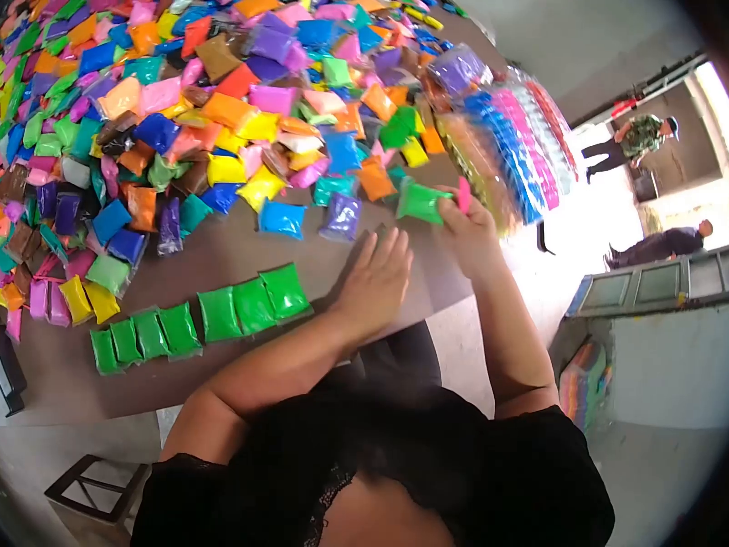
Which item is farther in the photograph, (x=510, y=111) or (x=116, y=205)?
(x=510, y=111)

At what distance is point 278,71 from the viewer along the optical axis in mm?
303

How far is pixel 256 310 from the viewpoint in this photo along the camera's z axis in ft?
1.15

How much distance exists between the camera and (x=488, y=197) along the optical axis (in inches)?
19.32

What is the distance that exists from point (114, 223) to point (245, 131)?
22.7cm

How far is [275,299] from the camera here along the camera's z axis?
36.2cm

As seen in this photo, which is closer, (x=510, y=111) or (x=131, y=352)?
(x=131, y=352)

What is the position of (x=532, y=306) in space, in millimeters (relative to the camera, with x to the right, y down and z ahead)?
(1088, 219, 1563)

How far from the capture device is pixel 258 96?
0.31 metres

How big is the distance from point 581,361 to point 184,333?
2.18 m

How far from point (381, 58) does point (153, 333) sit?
593 mm

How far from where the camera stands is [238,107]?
29.6 cm

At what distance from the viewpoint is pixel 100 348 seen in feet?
0.81

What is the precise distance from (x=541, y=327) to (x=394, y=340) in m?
1.45

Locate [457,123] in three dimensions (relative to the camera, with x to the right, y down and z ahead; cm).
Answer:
(17.9, -27.6, 44.9)

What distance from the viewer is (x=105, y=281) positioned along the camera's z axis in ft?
0.85

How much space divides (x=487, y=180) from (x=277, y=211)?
1.258 feet

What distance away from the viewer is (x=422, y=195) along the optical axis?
33.8 cm

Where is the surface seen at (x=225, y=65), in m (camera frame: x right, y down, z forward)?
(-0.187, -0.293, 0.275)

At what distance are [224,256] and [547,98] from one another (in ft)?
2.52
